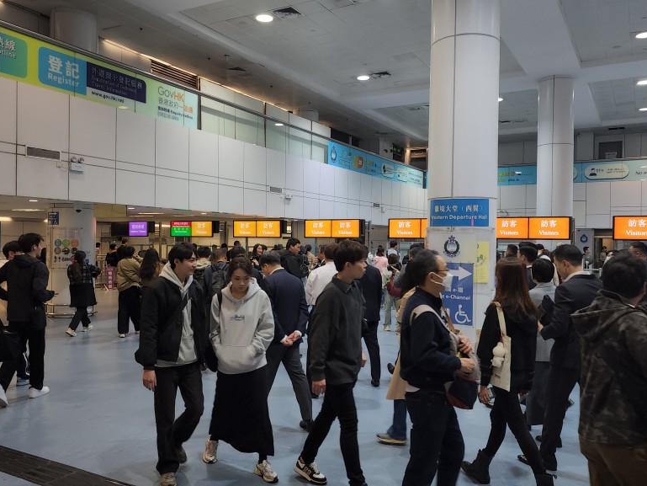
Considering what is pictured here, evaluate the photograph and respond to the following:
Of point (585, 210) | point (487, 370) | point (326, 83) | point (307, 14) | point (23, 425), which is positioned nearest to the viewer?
point (487, 370)

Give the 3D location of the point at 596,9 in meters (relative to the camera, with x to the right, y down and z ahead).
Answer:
(5.46, -4.68, 10.84)

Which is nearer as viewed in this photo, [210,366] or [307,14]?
[210,366]

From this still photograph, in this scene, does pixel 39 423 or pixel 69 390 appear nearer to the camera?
pixel 39 423

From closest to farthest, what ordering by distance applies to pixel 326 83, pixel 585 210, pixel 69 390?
pixel 69 390 < pixel 326 83 < pixel 585 210

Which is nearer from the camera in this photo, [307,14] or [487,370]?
[487,370]

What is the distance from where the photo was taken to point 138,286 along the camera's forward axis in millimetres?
8716

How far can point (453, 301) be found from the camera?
22.7 ft

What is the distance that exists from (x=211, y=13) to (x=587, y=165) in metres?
17.5

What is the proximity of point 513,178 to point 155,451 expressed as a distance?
22.6 meters

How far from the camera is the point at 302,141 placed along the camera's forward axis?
56.3 feet

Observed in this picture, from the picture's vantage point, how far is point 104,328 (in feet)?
34.3

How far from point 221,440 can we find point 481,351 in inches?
79.5

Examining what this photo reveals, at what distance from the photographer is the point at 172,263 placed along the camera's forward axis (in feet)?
12.7

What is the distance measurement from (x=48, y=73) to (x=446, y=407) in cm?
980

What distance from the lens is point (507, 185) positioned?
79.5 feet

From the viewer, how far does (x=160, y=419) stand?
3747mm

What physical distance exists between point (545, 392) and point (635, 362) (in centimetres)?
225

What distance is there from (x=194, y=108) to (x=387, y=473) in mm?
11018

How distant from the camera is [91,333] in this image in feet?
32.1

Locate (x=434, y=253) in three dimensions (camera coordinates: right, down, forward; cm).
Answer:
(64, 6, 309)

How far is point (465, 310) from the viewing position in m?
6.84

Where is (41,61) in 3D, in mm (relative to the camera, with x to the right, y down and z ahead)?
(-5179, -3323, 9593)
